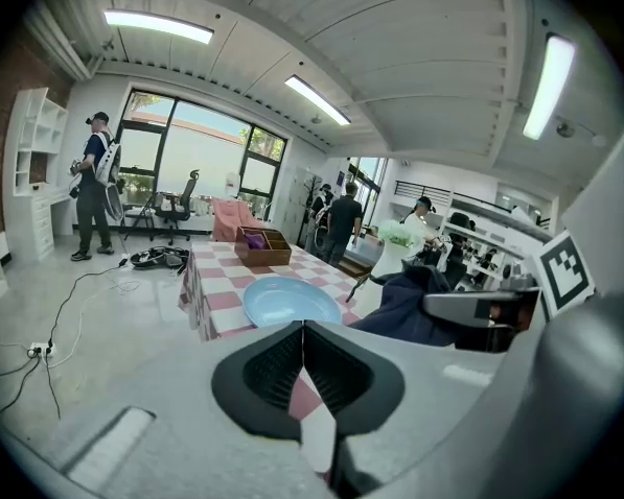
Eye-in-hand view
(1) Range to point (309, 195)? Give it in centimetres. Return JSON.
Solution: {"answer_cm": 363.1}
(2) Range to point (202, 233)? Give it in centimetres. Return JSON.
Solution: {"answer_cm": 275.3}
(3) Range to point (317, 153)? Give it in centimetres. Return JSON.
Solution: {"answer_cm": 389.0}
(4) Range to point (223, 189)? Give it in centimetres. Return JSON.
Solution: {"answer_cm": 288.9}
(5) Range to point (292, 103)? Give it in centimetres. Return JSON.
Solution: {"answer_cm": 231.4}
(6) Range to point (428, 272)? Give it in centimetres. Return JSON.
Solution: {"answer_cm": 16.0}
